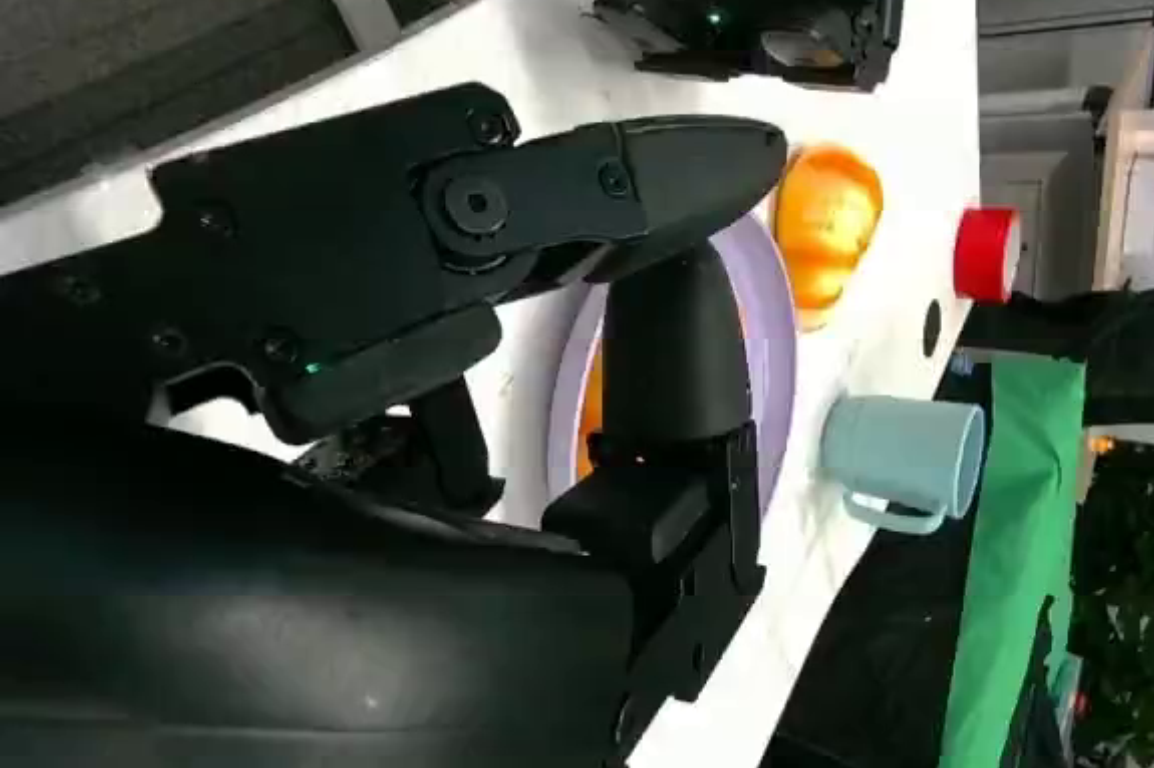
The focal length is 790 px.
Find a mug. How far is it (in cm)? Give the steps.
Location: (904, 452)
Opposite edges: (822, 458), (978, 472)
Size in pixels = sqrt((978 - 822)^2 + (472 - 458)^2) = 157 px
Actual size ≈ 10.8 cm
Depth = focal length * actual size / size in pixels = 790 * 10.8 / 157 = 54.3 cm
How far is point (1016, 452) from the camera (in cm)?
110.0
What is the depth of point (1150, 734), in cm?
404.9
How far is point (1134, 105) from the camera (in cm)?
185.7
